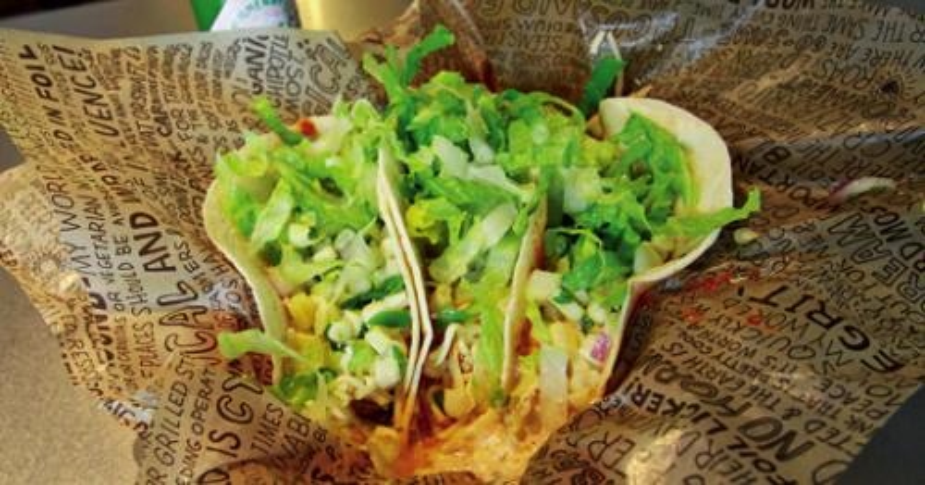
> Hey, how wide's the shredded lettuce at (709,219)? I need it in centimetres. Digits only.
0.7
> Tell me how long the shredded lettuce at (709,219) is, end to end. I need it in centimetres. Digits only.
4.1
> Okay, and how long is the taco at (322,271)? I need it in centimetres. Digits only.
14.9
